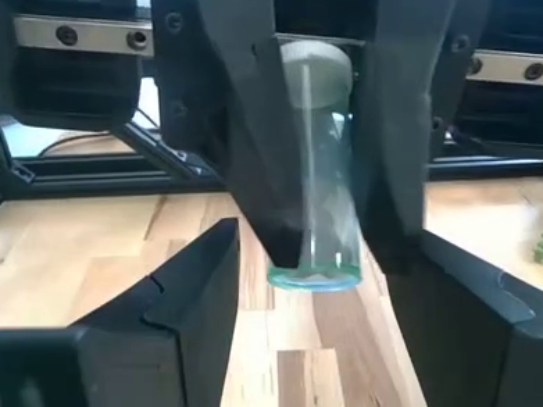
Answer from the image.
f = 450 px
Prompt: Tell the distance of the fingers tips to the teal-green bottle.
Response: 17 millimeters

